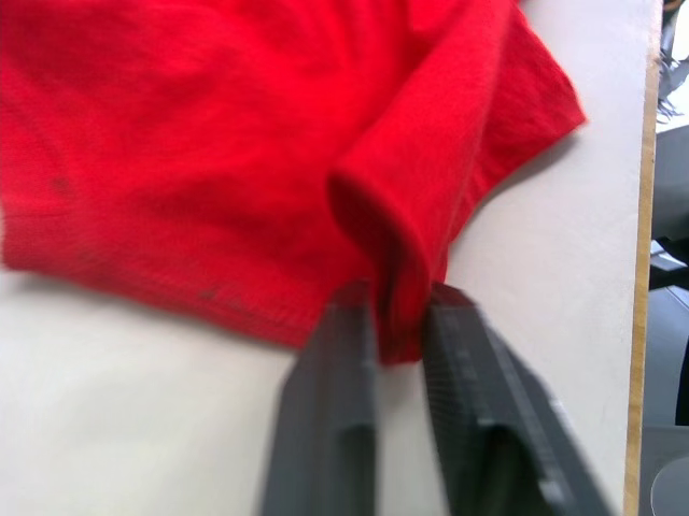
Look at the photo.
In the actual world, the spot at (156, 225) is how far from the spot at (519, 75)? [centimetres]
12.3
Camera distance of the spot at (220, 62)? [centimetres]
12.8
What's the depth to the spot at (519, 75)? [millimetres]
141
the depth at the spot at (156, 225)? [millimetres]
103
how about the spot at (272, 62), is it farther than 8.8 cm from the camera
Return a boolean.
true
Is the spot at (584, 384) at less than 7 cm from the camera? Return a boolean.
false
